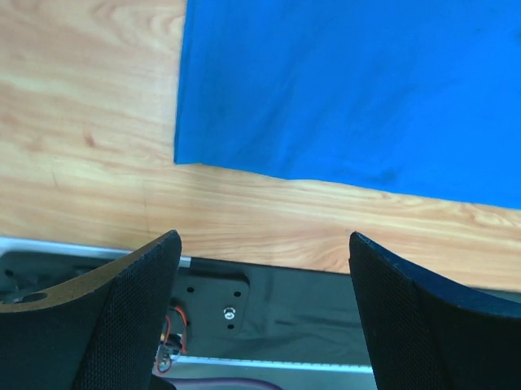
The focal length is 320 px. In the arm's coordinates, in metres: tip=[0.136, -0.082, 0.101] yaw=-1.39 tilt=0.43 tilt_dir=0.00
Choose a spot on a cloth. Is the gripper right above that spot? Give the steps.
Cloth: pixel (389, 95)
Where the gripper would land: (254, 170)
Offset right in the image ≈ 0.093 m
Offset up in the image ≈ 0.053 m
Image right, in the arm's axes = (cos(yaw), sin(yaw)) = (cos(-1.39), sin(-1.39)) = (0.180, -0.984)
Image up, in the arm's axes = (-sin(yaw), cos(yaw)) = (0.984, 0.180)
Move = offset right × image right + offset up × image up = 0.093 × (0.180, -0.984) + 0.053 × (0.984, 0.180) = (0.069, -0.082) m
Goal = tip + move = (0.136, -0.082) + (0.069, -0.082) = (0.205, -0.164) m
Distance to move = √(0.069² + (-0.082)²) = 0.107 m
Lined up (within 0.02 m)? 0.107 ≥ 0.02, so no
